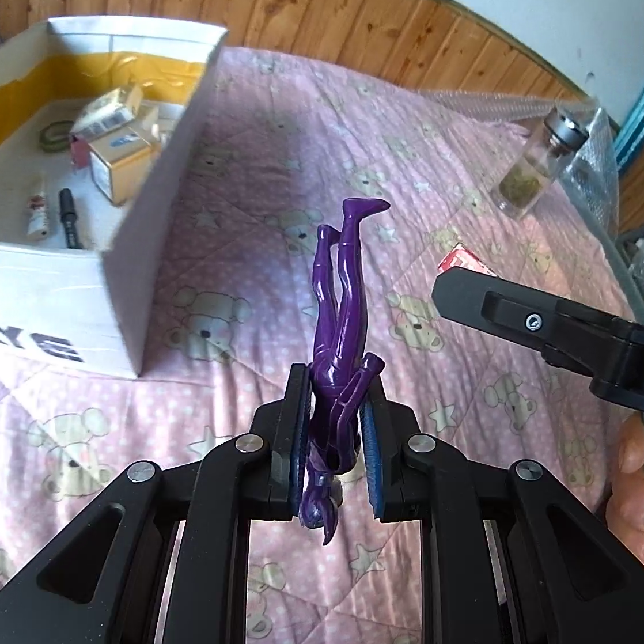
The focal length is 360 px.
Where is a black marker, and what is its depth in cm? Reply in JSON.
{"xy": [68, 213], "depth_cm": 22.6}
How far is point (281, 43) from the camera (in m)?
0.544
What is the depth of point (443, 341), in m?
0.302
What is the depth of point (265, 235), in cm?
30.3
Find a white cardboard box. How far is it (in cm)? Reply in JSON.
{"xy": [52, 287], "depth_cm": 11.3}
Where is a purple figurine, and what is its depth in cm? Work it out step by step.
Location: (340, 372)
Opposite edges: (310, 369), (379, 373)
Span in the image = sqrt((379 - 310)^2 + (373 - 369)^2) = 69 px
Physical span: about 2.2 cm
Distance = focal length * physical span / span in the image = 360 * 2.2 / 69 = 11.5 cm
